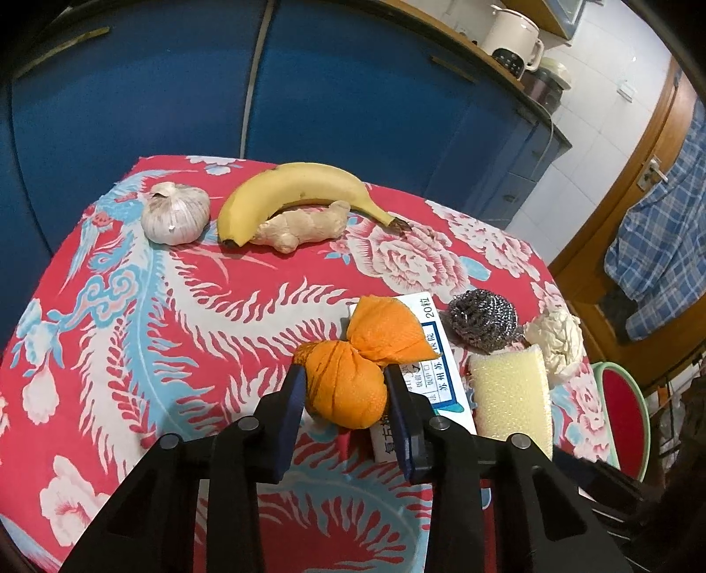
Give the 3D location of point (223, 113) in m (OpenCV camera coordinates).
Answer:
(-0.175, -0.268, 0.289)

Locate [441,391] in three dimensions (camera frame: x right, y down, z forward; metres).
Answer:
(0.046, 0.044, 0.122)

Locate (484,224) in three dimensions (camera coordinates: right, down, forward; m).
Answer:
(0.190, -0.107, 0.331)

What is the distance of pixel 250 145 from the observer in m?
0.358

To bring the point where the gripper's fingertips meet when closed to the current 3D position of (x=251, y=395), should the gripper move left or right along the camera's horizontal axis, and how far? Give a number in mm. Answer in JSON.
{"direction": "left", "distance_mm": 48}

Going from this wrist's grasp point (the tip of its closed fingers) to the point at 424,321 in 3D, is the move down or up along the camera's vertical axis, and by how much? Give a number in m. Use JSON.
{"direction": "up", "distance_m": 0.023}

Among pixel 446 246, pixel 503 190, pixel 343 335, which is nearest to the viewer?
pixel 343 335

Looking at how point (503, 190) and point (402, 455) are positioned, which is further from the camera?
point (503, 190)

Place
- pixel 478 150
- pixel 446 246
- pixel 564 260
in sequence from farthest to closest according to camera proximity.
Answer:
1. pixel 564 260
2. pixel 478 150
3. pixel 446 246

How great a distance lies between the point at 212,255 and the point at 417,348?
5.81 inches

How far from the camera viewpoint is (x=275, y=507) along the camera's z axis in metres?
0.096

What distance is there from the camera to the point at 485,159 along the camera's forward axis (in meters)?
0.649

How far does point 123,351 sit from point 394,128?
54.3cm

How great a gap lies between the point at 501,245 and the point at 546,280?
0.286 feet

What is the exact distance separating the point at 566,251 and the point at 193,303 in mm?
1348

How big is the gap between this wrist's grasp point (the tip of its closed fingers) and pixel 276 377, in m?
0.038

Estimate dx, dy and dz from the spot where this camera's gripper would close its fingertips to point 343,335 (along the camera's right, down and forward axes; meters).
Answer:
(-0.002, -0.014, 0.034)

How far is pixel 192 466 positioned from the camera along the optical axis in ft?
0.201

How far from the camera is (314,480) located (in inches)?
4.31

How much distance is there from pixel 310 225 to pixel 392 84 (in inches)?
14.98

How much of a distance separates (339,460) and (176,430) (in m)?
0.082

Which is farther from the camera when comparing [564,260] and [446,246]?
[564,260]

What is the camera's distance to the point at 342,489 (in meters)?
0.109

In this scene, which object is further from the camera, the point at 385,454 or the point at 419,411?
the point at 385,454

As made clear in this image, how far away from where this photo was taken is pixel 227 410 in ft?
0.389

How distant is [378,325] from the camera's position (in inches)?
4.94

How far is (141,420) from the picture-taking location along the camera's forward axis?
0.322ft
